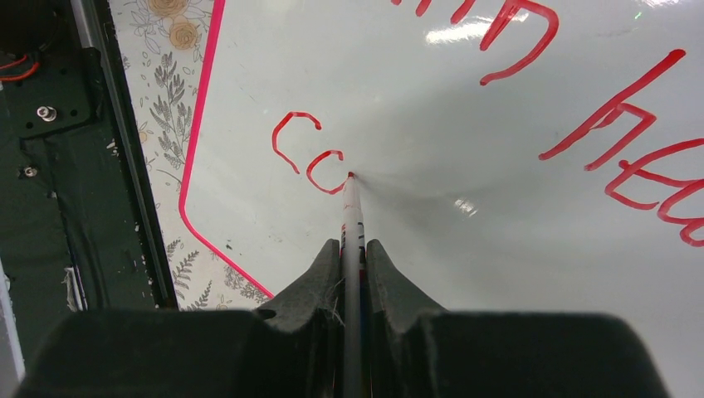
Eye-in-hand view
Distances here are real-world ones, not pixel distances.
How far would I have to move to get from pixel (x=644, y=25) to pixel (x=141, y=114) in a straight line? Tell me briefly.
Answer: distance from pixel (x=644, y=25) to pixel (x=141, y=114) is roughly 36.3 cm
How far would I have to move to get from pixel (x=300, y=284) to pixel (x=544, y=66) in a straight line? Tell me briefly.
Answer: distance from pixel (x=300, y=284) to pixel (x=544, y=66) is roughly 12.1 cm
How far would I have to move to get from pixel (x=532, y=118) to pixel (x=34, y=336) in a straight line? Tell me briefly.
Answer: distance from pixel (x=532, y=118) to pixel (x=34, y=336) is roughly 41.8 cm
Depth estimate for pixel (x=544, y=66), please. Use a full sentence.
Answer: From the viewpoint of this photo, pixel (x=544, y=66) is 13.6 cm away.
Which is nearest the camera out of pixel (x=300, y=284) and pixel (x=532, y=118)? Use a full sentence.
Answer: Out of pixel (x=300, y=284) and pixel (x=532, y=118), closest to the camera is pixel (x=300, y=284).
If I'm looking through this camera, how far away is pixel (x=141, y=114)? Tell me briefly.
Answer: From the lens, pixel (x=141, y=114) is about 33.0 cm away.
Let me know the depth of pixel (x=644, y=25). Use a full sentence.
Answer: The estimated depth of pixel (x=644, y=25) from the camera is 11.8 cm.
